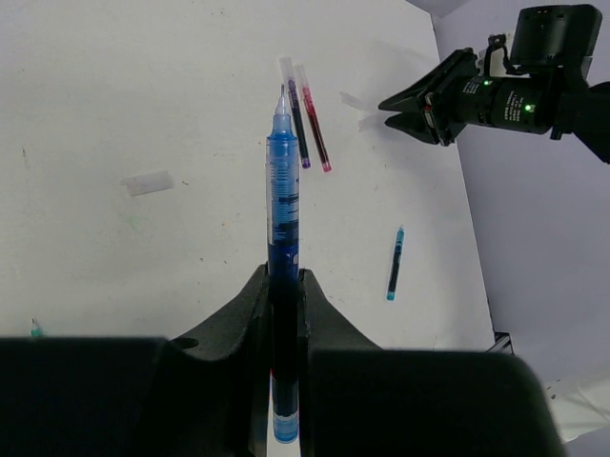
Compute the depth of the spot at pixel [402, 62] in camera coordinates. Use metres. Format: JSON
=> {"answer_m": 0.666}
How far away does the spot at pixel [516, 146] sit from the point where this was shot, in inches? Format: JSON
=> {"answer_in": 29.1}
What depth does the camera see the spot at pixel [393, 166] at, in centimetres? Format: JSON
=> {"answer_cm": 59.8}
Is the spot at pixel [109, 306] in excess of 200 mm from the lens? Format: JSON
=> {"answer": true}
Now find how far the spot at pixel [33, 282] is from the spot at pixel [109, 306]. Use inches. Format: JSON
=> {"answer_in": 2.2}
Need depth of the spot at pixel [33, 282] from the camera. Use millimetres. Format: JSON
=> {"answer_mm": 272}
